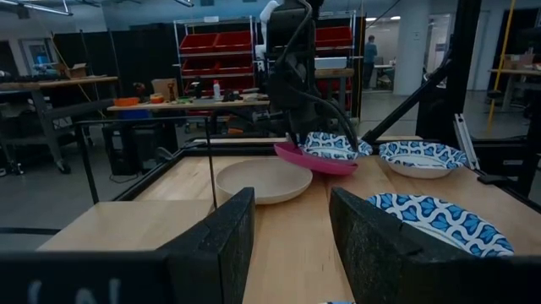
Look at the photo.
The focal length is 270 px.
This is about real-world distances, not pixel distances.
Any idea how far the spot at pixel (72, 145) is from the spot at pixel (178, 203)? Roughly is fine.
Answer: Approx. 395 centimetres
So which is further, the spot at pixel (115, 113) or the spot at pixel (178, 203)?
Answer: The spot at pixel (115, 113)
From the spot at pixel (115, 113), how far is the spot at pixel (517, 82)? Roughly is fine.
Answer: Approx. 499 centimetres
Compute the depth of the spot at pixel (517, 82) in camera coordinates. Roughly is fine.
Answer: Approx. 360 centimetres
Could you work out the distance between the spot at pixel (310, 57) and the spot at pixel (353, 62)? Roughly is fine.
Answer: Approx. 304 centimetres
